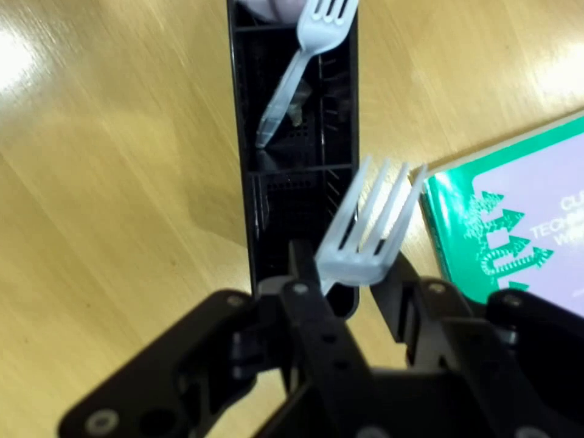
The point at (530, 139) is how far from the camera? Approximately 34.9 cm
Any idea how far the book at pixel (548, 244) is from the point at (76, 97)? Approximately 37.7 cm
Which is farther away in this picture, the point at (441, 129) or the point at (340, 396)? The point at (441, 129)
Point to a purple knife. Purple knife not found
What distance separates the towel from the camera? No towel in view
